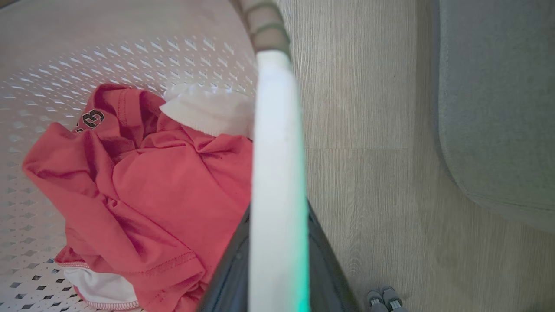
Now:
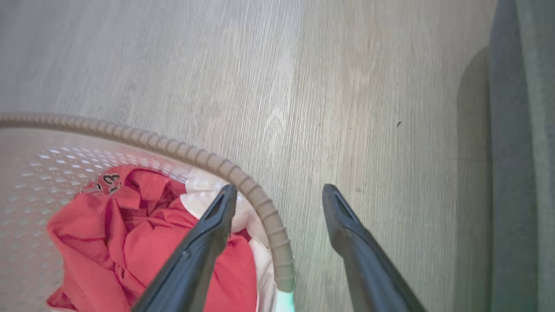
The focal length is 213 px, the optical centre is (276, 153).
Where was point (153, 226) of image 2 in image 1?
moved
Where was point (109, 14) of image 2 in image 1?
out of view
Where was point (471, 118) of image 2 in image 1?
out of view
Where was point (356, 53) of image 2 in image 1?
out of view
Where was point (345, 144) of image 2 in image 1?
out of view
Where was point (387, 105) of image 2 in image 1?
out of view
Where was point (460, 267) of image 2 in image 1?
[403, 37]
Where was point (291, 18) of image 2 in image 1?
out of view
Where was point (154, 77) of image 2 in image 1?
out of view
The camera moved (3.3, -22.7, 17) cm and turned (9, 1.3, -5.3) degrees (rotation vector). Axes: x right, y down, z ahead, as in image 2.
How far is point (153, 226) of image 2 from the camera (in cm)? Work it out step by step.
In image 1: it moved, so can't triangulate
Depth ≈ 20.6 cm
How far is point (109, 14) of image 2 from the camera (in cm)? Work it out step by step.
In image 1: out of view, so can't triangulate
Depth ≈ 36.9 cm
